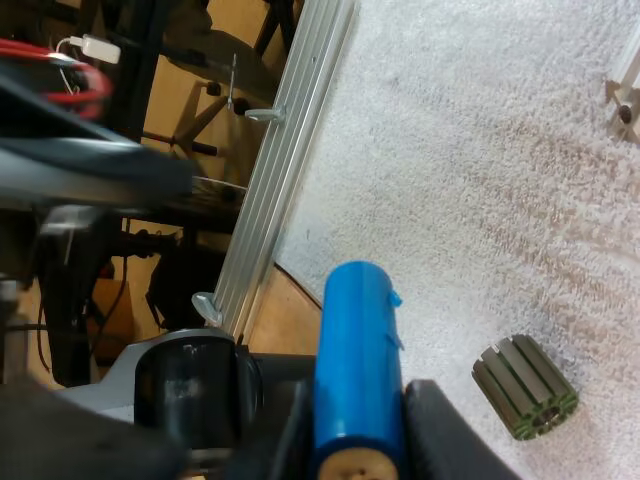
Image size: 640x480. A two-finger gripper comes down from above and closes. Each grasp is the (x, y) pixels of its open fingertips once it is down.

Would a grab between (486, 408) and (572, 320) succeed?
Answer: Yes

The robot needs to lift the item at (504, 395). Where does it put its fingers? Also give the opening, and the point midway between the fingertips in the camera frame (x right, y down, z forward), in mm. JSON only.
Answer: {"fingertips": [[485, 342], [604, 433]], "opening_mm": 87, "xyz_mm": [115, 73, 334]}

